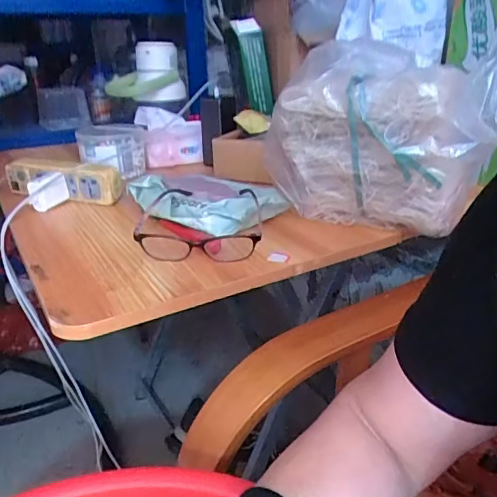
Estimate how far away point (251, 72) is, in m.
0.924
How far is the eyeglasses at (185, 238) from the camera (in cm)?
57.8
